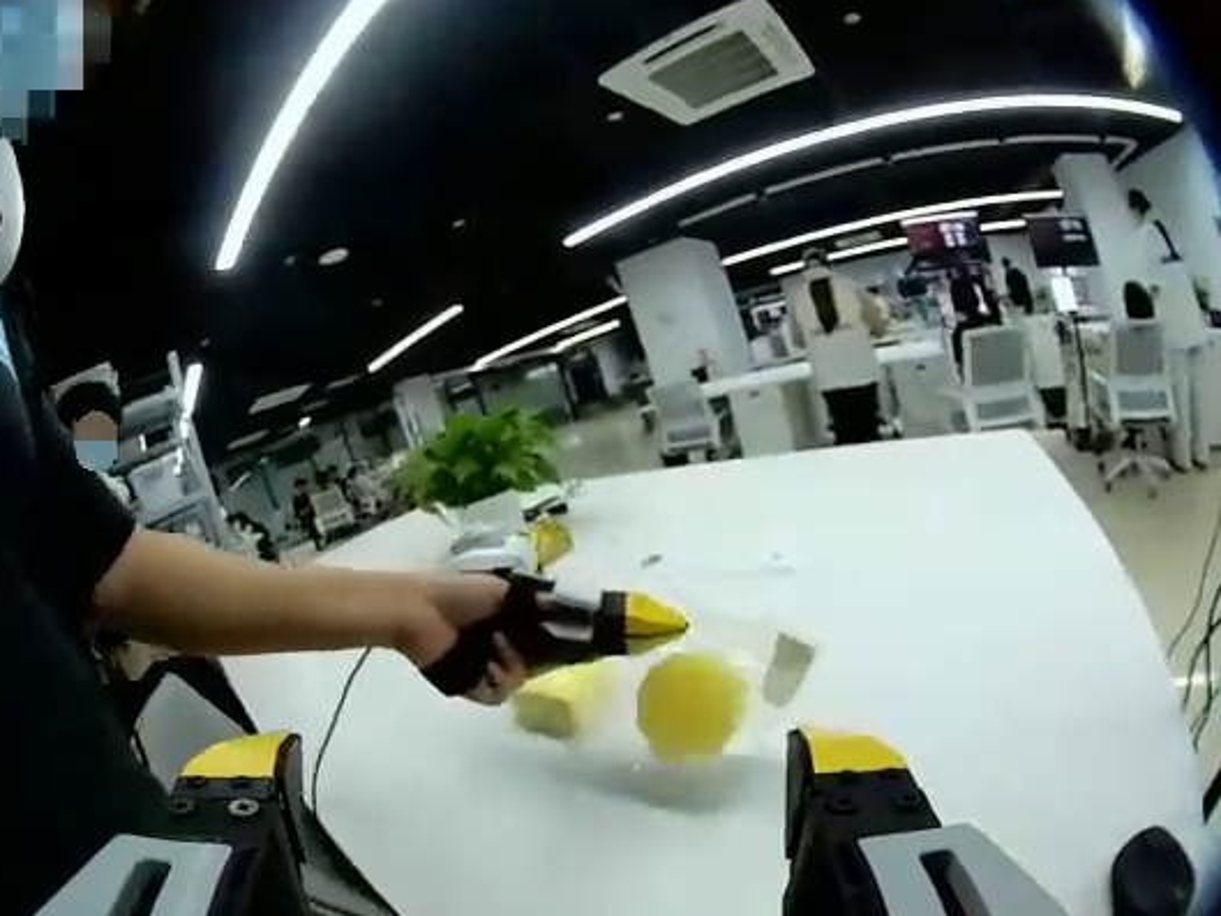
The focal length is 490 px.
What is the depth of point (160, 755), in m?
0.33
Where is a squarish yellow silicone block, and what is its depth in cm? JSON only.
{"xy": [555, 704], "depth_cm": 42.8}
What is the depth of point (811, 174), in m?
3.48
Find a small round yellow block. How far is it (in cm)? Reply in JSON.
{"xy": [693, 695], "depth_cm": 29.9}
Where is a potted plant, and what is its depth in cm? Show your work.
Location: (474, 469)
Edges: (446, 515), (528, 412)
Size in pixels = √((528 - 446)² + (515 - 412)²) = 132 px
Real size ≈ 28.9 cm
Distance = focal length × real size / size in pixels = 490 × 28.9 / 132 = 107.3 cm
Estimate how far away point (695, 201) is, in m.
4.08
